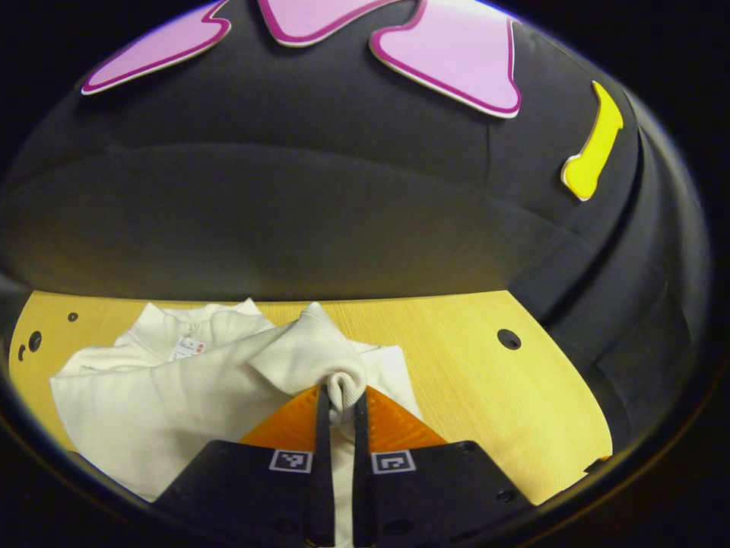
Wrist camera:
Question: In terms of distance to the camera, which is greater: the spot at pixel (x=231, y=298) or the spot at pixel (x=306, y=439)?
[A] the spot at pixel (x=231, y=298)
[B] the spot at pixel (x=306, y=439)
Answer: [A] the spot at pixel (x=231, y=298)

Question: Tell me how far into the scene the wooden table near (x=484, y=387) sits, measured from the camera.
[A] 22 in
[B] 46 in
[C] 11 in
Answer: [C] 11 in

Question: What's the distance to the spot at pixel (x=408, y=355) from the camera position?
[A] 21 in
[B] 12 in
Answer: [B] 12 in

